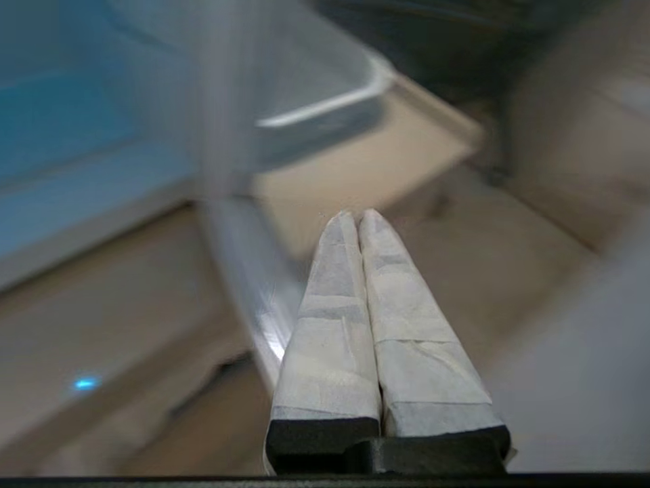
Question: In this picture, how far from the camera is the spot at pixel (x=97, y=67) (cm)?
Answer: 49.9 cm.

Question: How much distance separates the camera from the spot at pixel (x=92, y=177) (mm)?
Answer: 432 mm.

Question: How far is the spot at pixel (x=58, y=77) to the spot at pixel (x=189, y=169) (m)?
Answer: 0.199 m.

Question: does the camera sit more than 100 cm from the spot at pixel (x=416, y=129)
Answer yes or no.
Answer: No.

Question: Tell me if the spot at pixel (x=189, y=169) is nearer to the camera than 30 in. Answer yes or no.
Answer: Yes.

